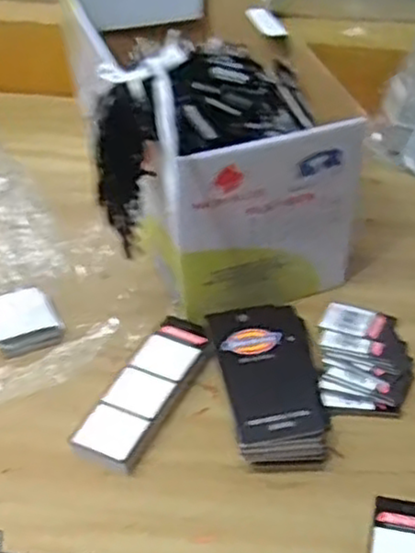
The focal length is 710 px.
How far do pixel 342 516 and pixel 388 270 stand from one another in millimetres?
224

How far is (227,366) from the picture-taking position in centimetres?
43.8

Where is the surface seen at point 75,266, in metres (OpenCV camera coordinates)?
(-0.082, -0.003, 0.470)

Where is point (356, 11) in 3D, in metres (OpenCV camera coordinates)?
(0.145, -0.245, 0.731)

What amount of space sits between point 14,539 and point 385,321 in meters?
0.283

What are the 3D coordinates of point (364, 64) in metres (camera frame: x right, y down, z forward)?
(0.142, -0.182, 0.669)

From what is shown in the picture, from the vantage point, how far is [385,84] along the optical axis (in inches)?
25.49

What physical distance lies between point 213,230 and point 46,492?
18.6cm

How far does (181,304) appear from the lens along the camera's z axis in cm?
49.6

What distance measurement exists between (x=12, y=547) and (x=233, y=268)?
220 mm

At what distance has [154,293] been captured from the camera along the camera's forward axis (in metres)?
0.507

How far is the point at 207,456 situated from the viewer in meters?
0.421

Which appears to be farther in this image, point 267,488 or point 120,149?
point 120,149

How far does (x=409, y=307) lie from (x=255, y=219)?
14.3 centimetres

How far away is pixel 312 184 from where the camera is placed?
45.9 centimetres

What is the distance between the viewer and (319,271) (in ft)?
1.674

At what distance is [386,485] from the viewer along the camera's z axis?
1.309 ft

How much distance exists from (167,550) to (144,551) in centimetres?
1.3

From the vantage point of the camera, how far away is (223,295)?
1.600 feet
